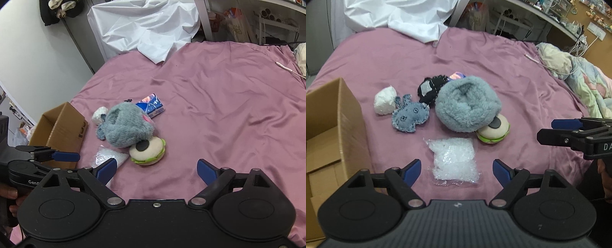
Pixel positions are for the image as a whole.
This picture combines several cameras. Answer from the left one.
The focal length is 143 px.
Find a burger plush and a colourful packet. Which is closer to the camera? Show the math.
Burger plush: pixel (148, 150), depth ~ 22.6 cm
Colourful packet: pixel (151, 105), depth ~ 29.7 cm
Compare the depths: 22.6 < 29.7
Answer: burger plush
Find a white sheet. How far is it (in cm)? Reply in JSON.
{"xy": [145, 28], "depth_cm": 65.7}
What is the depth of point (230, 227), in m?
0.037
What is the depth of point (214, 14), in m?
0.528
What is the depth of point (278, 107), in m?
0.215
